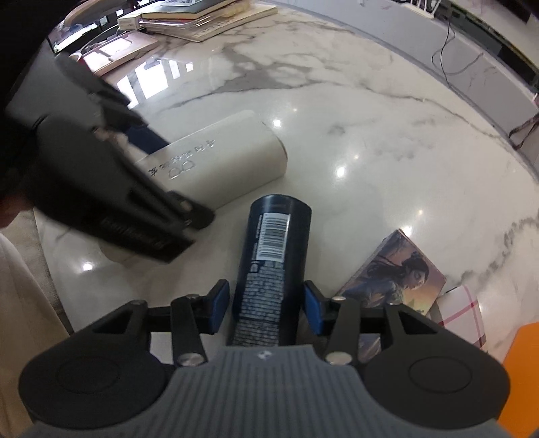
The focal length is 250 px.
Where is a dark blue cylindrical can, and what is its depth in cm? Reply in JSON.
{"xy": [270, 262], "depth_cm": 12.8}
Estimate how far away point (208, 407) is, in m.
0.04
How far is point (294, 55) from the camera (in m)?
0.29
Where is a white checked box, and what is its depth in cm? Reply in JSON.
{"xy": [462, 313], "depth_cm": 13.6}
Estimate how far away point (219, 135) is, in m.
0.18
